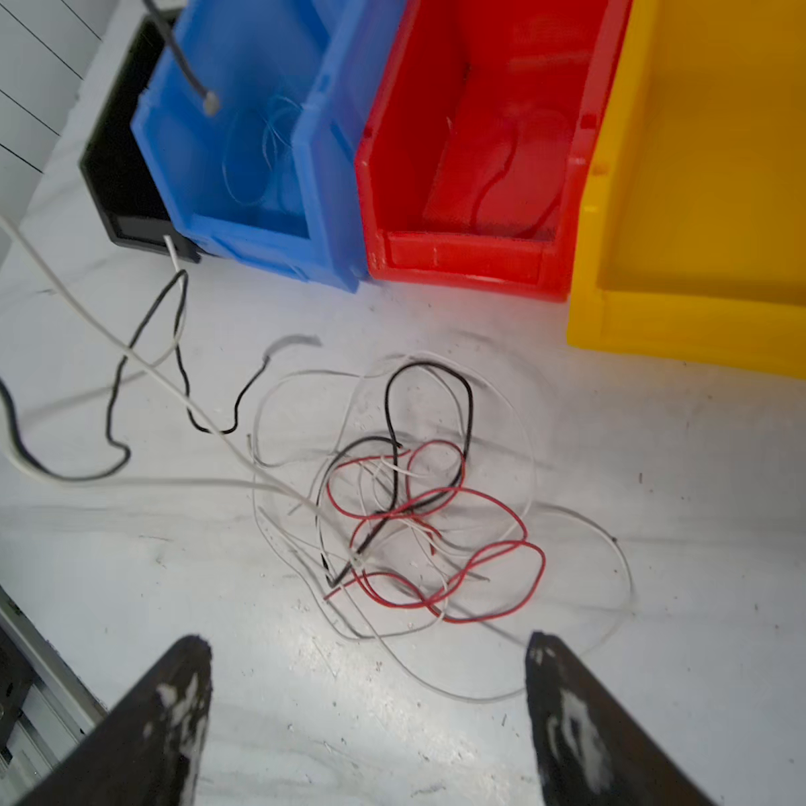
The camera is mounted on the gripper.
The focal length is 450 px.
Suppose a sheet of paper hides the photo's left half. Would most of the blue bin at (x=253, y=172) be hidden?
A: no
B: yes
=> B
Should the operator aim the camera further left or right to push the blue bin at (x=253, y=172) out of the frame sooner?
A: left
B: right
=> B
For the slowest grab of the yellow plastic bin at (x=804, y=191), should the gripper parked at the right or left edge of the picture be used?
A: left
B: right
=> A
